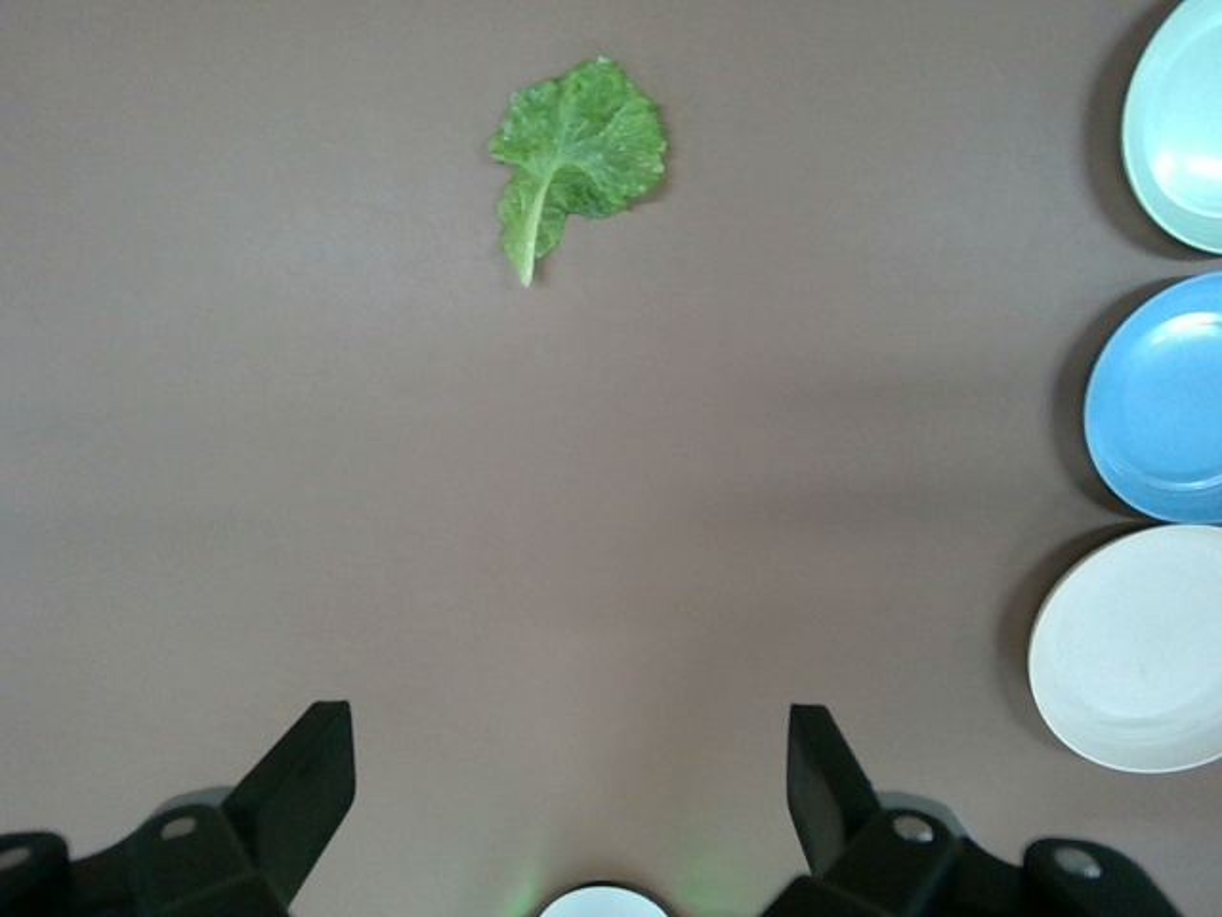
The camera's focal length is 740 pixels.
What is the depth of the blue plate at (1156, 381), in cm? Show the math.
Actual size: about 17.5 cm
Edges: (1153, 297), (1153, 516)
Apparent size = 516 - 297 = 219 px
Distance from the camera = focal length * actual size / apparent size = 740 * 17.5 / 219 = 59.1 cm
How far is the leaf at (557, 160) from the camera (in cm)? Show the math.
Actual size: about 13.5 cm
Edges: (499, 206), (642, 94)
Apparent size = sqrt((642 - 499)^2 + (206 - 94)^2) = 182 px
Distance from the camera = focal length * actual size / apparent size = 740 * 13.5 / 182 = 54.9 cm
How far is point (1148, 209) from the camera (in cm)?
54.7
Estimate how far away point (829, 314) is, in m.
0.589
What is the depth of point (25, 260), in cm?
60.2
